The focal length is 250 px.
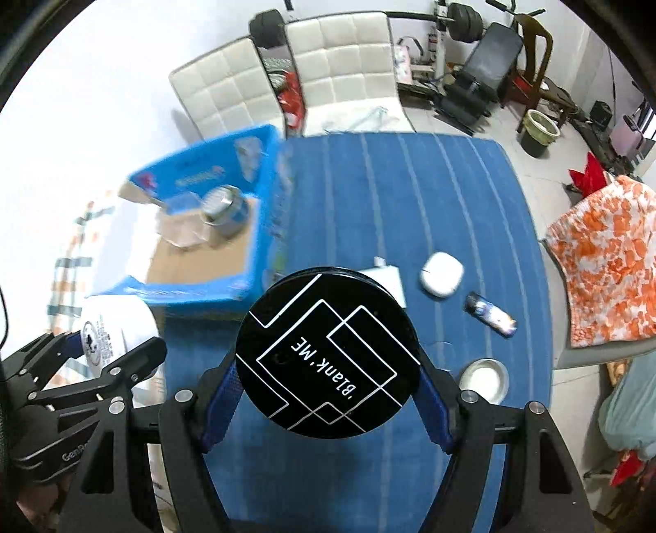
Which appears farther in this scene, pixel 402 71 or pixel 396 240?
pixel 402 71

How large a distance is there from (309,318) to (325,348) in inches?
0.51

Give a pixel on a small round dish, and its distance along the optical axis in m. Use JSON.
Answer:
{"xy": [484, 379], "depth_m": 0.256}

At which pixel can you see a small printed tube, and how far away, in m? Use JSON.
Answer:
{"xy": [490, 315], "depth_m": 0.286}

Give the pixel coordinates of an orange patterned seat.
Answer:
(603, 254)

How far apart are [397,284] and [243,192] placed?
0.275m

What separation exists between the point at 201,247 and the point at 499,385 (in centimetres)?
49.1

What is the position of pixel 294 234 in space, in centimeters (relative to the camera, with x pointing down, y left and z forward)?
(-6.9, 4.9, 38.0)

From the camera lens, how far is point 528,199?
1038 mm

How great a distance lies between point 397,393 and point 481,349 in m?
0.262

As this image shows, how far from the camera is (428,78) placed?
1.405m

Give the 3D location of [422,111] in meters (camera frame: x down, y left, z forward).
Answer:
(-1.146, -0.657, 1.348)

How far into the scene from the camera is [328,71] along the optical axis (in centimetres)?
73.1

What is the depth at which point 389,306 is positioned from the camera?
9.0cm

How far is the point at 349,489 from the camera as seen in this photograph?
0.256 meters

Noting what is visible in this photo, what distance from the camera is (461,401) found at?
7.1 cm

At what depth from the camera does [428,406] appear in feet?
0.271

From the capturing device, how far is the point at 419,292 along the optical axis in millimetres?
322

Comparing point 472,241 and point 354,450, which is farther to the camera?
point 472,241

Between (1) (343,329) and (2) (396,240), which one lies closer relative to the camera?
(1) (343,329)
